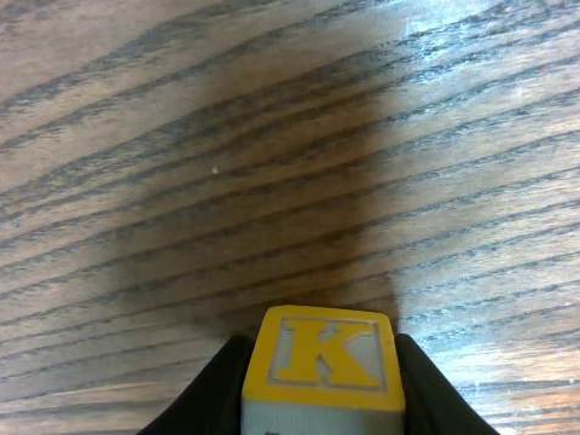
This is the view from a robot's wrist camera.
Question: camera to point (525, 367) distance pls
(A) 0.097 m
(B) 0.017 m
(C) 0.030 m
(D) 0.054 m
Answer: (A) 0.097 m

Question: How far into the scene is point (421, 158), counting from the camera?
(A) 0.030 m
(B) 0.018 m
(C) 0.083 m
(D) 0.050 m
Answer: (C) 0.083 m

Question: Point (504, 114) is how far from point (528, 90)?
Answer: 0.006 m.

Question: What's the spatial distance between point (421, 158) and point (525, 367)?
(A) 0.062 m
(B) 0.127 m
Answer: (A) 0.062 m

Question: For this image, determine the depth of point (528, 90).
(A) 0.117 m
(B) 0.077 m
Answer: (B) 0.077 m

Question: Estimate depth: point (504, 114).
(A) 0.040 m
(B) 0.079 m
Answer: (B) 0.079 m

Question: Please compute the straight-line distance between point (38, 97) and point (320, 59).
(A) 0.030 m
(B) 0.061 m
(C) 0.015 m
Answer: (B) 0.061 m

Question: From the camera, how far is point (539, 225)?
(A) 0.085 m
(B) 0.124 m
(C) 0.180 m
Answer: (A) 0.085 m

